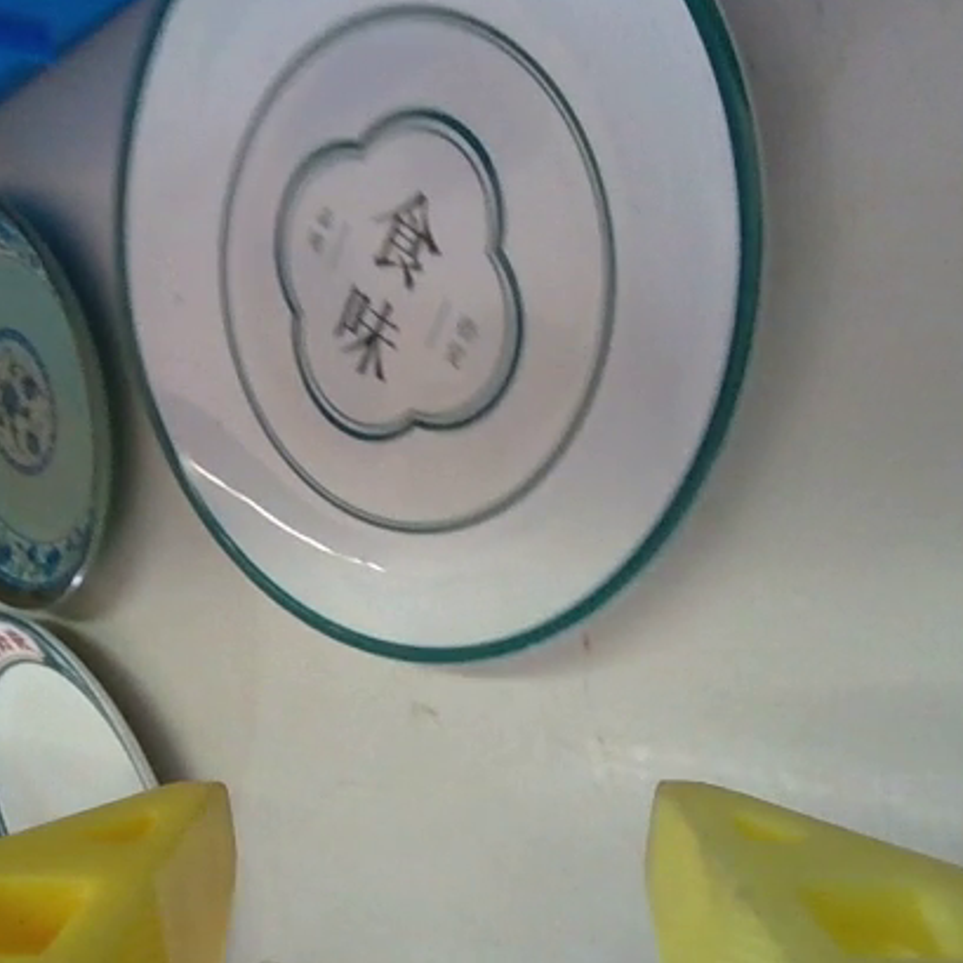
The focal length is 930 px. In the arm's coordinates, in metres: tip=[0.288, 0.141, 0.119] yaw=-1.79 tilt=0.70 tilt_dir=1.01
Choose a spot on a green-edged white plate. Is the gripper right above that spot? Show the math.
Green-edged white plate: at (38, 745)
Going straight down, the gripper lands at: (788, 568)
Offset right in the image: about -0.294 m
Offset up in the image: about -0.141 m
Image right, in the arm's axes = (cos(yaw), sin(yaw)) = (cos(-1.79), sin(-1.79)) = (-0.217, -0.976)
Image up, in the arm's axes = (-sin(yaw), cos(yaw)) = (0.976, -0.217)
Move = offset right * image right + offset up * image up = -0.294 * (-0.217, -0.976) + (-0.141) * (0.976, -0.217) = (-0.074, 0.318) m
New position = tip + move = (0.288, 0.141) + (-0.074, 0.318) = (0.214, 0.459) m
Distance to move = sqrt((-0.074)^2 + 0.318^2) = 0.326 m
Lined up (within 0.02 m)? 0.326 >= 0.02, so no
